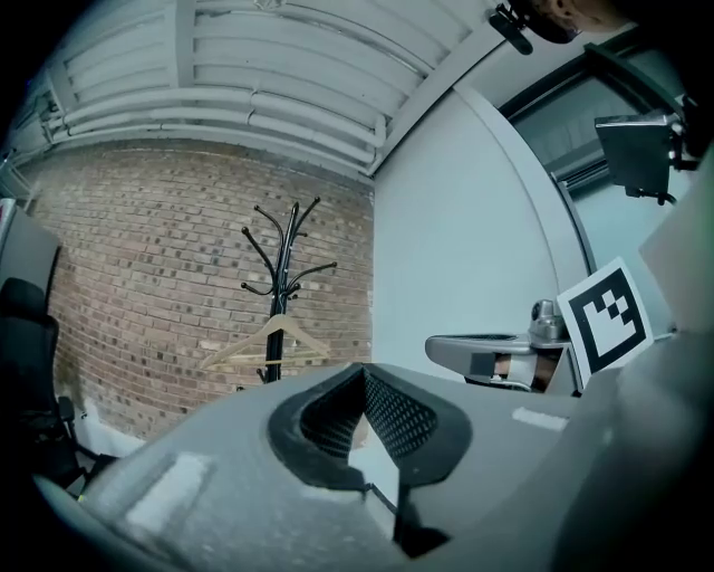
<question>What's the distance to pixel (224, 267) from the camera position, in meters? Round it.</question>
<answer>0.80 m</answer>
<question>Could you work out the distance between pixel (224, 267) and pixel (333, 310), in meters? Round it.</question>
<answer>0.69 m</answer>
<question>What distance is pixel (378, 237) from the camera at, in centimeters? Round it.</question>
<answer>125 cm</answer>
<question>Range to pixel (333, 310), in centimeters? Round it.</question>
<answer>104 cm</answer>
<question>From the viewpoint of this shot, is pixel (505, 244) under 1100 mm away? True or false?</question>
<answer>true</answer>
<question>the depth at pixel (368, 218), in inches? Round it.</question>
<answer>52 in</answer>
